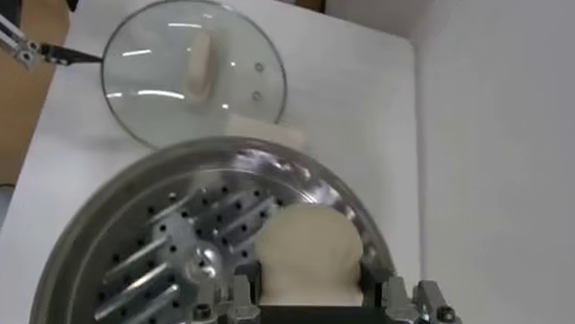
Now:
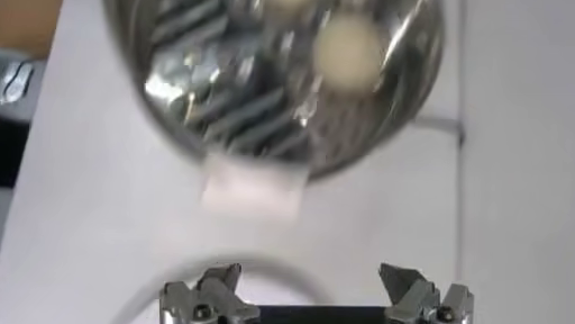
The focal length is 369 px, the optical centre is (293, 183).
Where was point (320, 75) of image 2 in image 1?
hidden
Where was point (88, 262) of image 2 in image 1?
out of view
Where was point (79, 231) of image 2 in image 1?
out of view
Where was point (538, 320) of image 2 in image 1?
out of view
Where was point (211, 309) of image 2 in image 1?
on the gripper
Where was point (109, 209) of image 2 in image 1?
out of view
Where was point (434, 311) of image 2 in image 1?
on the gripper
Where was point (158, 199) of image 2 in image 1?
out of view
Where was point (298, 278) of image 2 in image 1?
out of view
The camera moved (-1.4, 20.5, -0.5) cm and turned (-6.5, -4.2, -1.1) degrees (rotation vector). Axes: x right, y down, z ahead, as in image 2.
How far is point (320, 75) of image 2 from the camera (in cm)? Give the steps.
Same point in image 1: hidden, so can't triangulate
Depth by eye: about 38.5 cm
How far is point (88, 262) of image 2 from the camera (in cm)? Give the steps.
Same point in image 1: out of view, so can't triangulate
Depth by eye: about 44.6 cm
